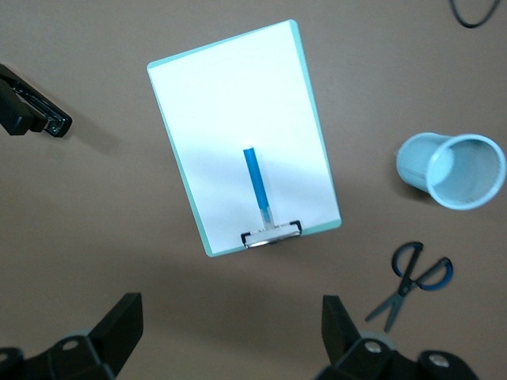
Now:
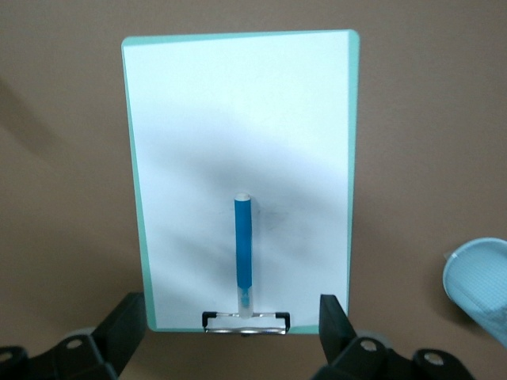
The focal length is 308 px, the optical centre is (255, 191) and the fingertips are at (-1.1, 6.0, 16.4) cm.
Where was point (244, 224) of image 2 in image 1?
[253, 164]
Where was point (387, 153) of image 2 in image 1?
[336, 94]
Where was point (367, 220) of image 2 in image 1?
[335, 142]
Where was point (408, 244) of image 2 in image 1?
[367, 152]
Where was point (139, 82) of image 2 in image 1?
[163, 90]
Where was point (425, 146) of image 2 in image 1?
[359, 82]
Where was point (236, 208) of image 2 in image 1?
[245, 155]
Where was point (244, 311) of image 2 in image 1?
[268, 225]
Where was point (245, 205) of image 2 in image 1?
[251, 151]
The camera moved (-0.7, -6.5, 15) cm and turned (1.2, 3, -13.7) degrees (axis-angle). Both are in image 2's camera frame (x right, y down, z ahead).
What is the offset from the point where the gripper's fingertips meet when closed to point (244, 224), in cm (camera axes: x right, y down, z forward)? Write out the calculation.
Match in image 1: (253, 164)
Lens distortion: small
Corrected for the turn = (253, 164) rotated by (-1.2, -3, 13.7) degrees = (243, 169)
Shift in y = 169 - 224 = -55 px
Pixels from centre = 169 - 191 = -22 px
Depth = (focal length * move down - pixels from centre * move ahead) / shift = (308 * (-6.5) - (-22) * 15) / (-55) = (-2002 - (-330)) / (-55) = -1672 / (-55) = 30.4 cm
Right of the camera = (x - centre x) * depth / focal length = (244 - 255) * 30.4 / 308 = -1.1 cm
Down from the camera = (y - centre y) * depth / focal length = (224 - 191) * 30.4 / 308 = 3.3 cm
Offset = (right, down, depth) - fingertips = (-1.1, 3.3, 30.4) - (-1.1, 6.0, 16.4) = (0.0, -2.7, 14.0) cm
Would the fingertips close on that exact spot? no
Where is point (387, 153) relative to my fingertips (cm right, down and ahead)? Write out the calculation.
Match in image 1: (336, 94)
Lens distortion: small
Corrected for the turn = (336, 94) rotated by (-1.2, -3, 13.7) degrees = (338, 122)
Shift in x = 338 - 387 = -49 px
Pixels from centre = 338 - 255 = 83 px
Depth = (focal length * move right - pixels from centre * move ahead) / shift = (308 * (-0.7) - 83 * 15) / (-49) = (-215.6 - 1245) / (-49) = -1460.6 / (-49) = 29.8 cm
Right of the camera = (x - centre x) * depth / focal length = (387 - 255) * 29.8 / 308 = 12.8 cm
Down from the camera = (y - centre y) * depth / focal length = (153 - 191) * 29.8 / 308 = -3.7 cm
Offset = (right, down, depth) - fingertips = (12.8, -3.7, 29.8) - (-1.1, 6.0, 16.4) = (13.9, -9.7, 13.4) cm
Would the fingertips close on that exact spot? no
